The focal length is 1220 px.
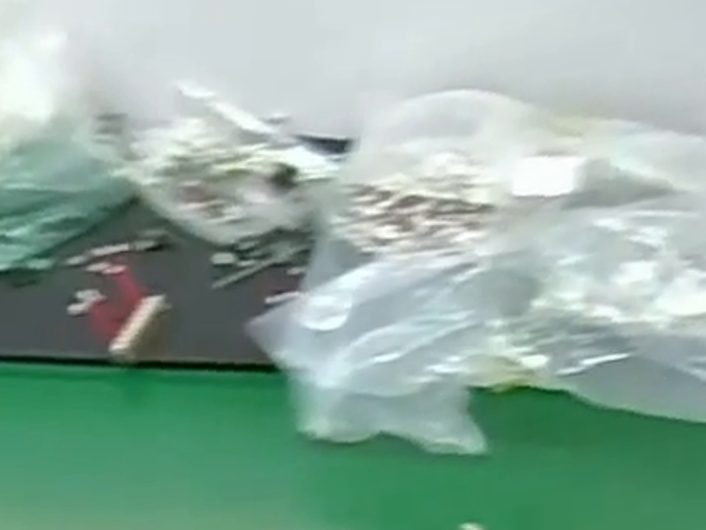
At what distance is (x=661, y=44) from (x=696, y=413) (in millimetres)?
918

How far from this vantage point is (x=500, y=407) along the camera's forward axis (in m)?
0.87

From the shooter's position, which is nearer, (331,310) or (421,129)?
(331,310)

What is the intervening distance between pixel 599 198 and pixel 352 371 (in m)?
0.23

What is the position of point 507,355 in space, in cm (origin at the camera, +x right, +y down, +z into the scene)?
(8.9, 5.2, 69.6)

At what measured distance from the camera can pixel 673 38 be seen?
147.9 centimetres

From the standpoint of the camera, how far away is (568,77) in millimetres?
1584

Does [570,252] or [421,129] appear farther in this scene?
[421,129]

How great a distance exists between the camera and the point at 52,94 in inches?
37.21

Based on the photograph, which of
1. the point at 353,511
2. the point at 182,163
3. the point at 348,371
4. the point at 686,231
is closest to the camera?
the point at 348,371

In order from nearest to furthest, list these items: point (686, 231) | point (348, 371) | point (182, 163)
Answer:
point (348, 371) < point (686, 231) < point (182, 163)

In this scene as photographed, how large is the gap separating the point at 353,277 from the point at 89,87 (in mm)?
348

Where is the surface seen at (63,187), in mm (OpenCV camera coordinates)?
(-209, -54, 908)

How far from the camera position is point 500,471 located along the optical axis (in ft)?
2.81

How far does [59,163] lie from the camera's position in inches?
35.90

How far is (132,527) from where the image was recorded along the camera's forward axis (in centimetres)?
96.5

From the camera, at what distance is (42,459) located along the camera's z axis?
0.97 meters

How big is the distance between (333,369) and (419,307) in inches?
2.37

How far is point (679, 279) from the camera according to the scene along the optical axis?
0.78m

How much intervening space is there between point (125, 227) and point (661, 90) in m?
0.80

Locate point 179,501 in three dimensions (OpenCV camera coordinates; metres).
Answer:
(-0.136, 0.185, 0.951)

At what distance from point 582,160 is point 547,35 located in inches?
32.26
